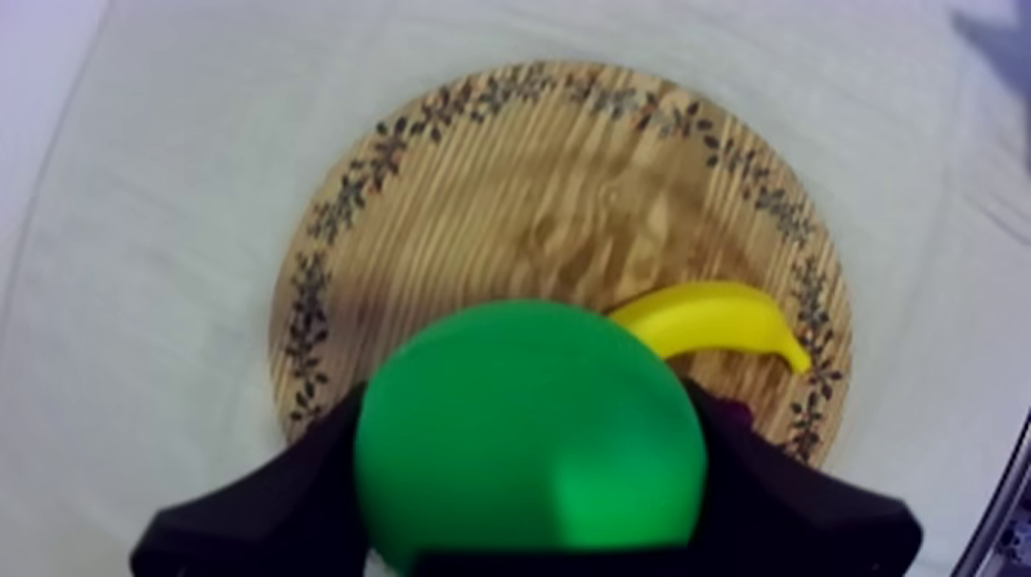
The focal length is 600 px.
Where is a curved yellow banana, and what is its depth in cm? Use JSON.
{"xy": [695, 315], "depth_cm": 28.1}
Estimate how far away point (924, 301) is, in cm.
30.9
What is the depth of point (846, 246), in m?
0.312
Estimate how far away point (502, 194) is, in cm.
31.6
